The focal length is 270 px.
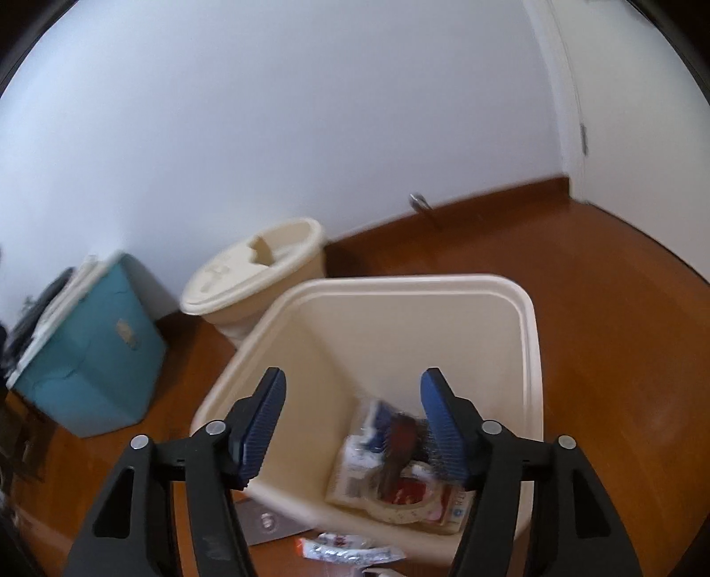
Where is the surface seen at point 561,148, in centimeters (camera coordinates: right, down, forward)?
(85.5, -63.7, 73.7)

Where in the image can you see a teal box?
(89,355)

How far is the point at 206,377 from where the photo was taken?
2.090 feet

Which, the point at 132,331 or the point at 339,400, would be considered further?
the point at 132,331

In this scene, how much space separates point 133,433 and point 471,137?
1.36 meters

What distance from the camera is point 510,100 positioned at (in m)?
0.63

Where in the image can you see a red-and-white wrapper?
(411, 492)

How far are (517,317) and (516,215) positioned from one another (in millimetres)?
831

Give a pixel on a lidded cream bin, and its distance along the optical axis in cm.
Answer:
(258, 271), 52.2 cm

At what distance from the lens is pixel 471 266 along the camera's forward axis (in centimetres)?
66.1

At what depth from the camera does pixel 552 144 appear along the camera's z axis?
727mm

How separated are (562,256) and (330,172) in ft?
2.26

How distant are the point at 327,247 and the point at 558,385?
0.71 meters

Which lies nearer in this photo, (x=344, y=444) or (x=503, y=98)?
(x=344, y=444)

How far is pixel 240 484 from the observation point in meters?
0.06

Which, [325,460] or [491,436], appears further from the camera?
[325,460]

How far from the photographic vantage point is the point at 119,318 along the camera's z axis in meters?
0.59

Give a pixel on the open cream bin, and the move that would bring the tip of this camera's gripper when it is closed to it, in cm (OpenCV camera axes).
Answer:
[530, 337], offset (12.0, -1.4, 2.7)

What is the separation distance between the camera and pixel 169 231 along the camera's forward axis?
2.288 feet

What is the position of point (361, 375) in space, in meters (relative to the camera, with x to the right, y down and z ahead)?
(0.013, 0.087, 0.331)

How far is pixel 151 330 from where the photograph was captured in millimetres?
744
